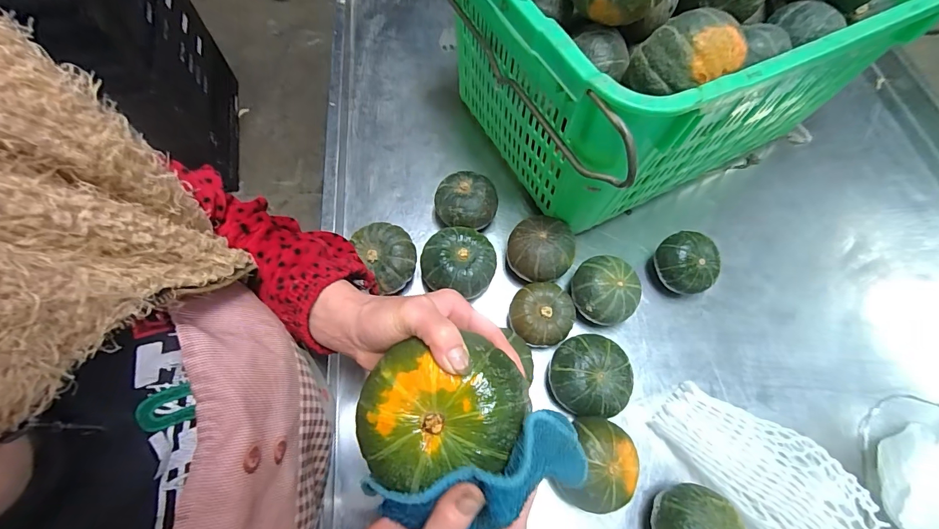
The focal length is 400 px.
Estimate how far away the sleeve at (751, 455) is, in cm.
45.1
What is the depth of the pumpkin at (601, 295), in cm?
55.0
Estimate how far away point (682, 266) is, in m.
0.545
